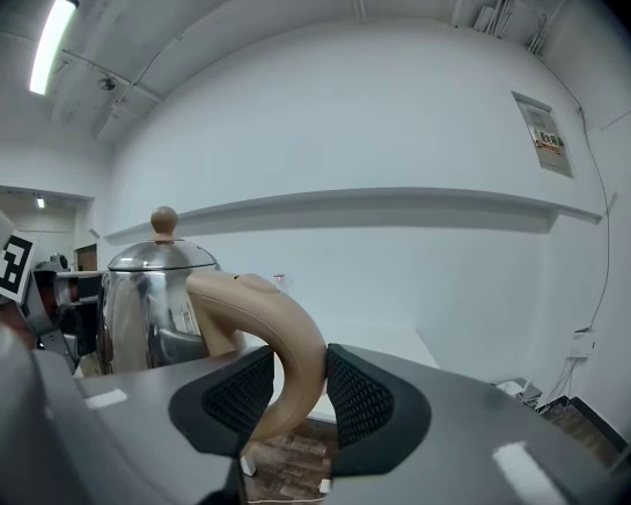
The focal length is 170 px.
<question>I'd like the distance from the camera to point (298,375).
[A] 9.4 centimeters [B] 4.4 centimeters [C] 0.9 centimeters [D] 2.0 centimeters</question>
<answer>A</answer>
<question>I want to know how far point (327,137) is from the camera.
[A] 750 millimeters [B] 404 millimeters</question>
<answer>A</answer>
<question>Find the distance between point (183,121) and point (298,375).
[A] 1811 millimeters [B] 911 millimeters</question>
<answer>A</answer>
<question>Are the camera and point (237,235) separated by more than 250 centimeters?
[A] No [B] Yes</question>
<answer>A</answer>
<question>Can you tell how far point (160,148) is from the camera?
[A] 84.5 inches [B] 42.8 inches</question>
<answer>B</answer>
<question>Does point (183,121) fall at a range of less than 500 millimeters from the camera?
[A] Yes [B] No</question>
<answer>B</answer>
